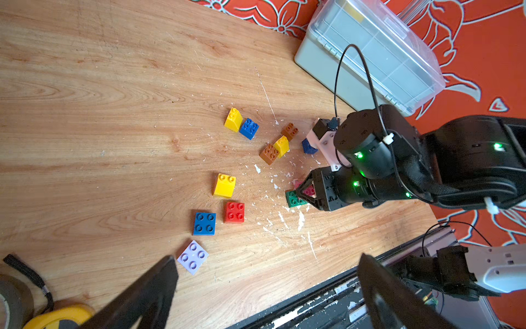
the bright blue brick seen at 205,218 width, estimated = 0.032 m.
the bright blue brick seen at 205,218 depth from viewpoint = 0.295 m.
